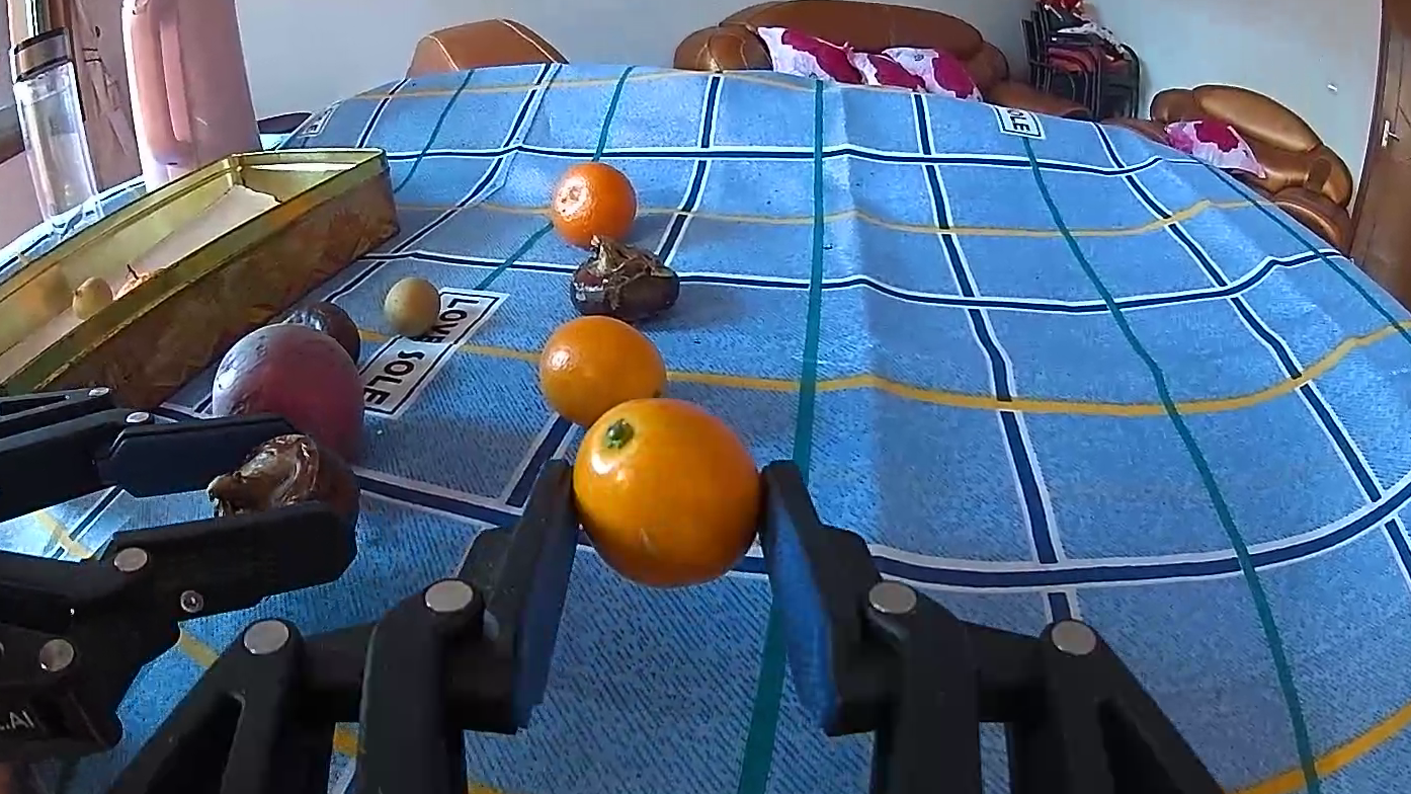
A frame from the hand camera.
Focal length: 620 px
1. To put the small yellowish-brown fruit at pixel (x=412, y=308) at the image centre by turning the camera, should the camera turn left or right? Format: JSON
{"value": "left"}
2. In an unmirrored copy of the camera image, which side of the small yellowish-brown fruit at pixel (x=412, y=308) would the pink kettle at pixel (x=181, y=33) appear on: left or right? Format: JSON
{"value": "left"}
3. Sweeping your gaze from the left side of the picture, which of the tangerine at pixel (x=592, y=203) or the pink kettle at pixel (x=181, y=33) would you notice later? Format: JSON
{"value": "the tangerine"}
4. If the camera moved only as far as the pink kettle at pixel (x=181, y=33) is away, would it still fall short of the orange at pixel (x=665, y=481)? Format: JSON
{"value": "no"}
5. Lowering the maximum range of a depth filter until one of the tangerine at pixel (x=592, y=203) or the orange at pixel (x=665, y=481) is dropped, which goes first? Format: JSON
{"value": "the tangerine"}
